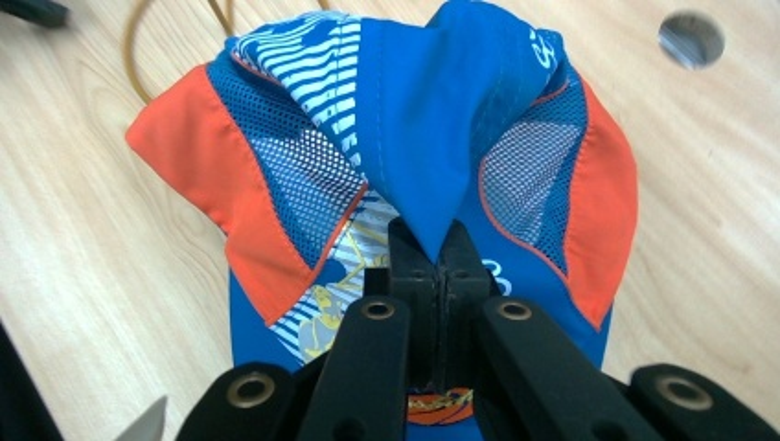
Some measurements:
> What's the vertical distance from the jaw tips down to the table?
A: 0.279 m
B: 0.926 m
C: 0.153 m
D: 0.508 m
C
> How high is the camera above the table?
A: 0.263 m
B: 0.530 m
A
